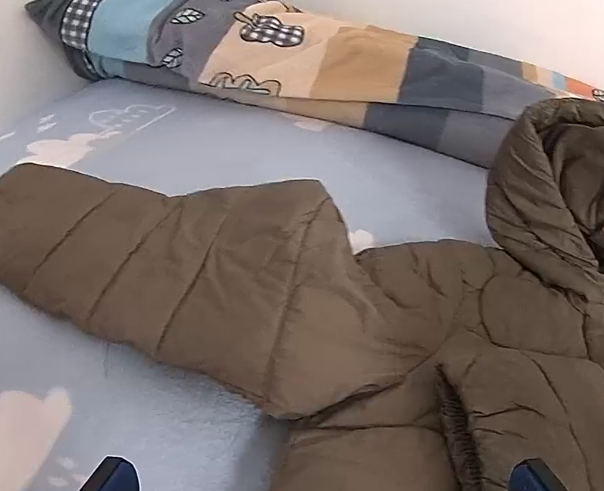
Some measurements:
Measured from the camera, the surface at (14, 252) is 12.2 in away.
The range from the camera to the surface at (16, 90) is 23.7 in.
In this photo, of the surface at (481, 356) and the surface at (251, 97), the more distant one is the surface at (251, 97).
